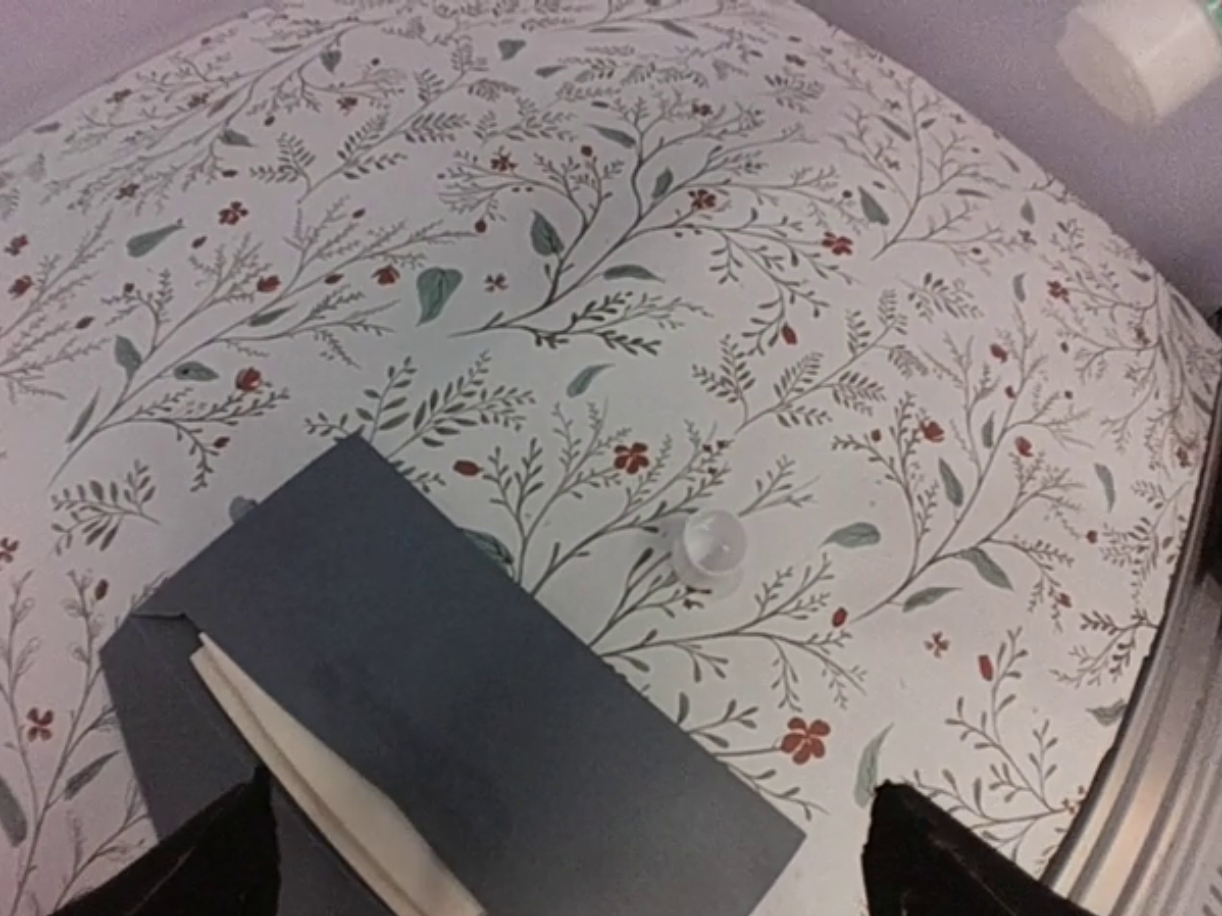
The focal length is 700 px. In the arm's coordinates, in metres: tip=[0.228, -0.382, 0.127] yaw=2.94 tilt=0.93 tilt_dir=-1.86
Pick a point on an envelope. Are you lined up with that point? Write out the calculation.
Envelope: at (613, 847)
Going straight down, the gripper lands at: (530, 822)
Gap right in the image ≈ 0.025 m
Gap up in the image ≈ -0.009 m
Image right, in the arm's axes = (cos(yaw), sin(yaw)) = (cos(2.94), sin(2.94)) = (-0.980, 0.200)
Image up, in the arm's axes = (-sin(yaw), cos(yaw)) = (-0.200, -0.980)
Move = gap right * image right + gap up * image up = 0.025 * (-0.980, 0.200) + (-0.009) * (-0.200, -0.980) = (-0.023, 0.014) m
New position = tip + move = (0.228, -0.382) + (-0.023, 0.014) = (0.205, -0.368) m
Length of the move = sqrt((-0.023)^2 + 0.014^2) = 0.027 m
Lined up (within 0.02 m)? 0.027 >= 0.02, so no
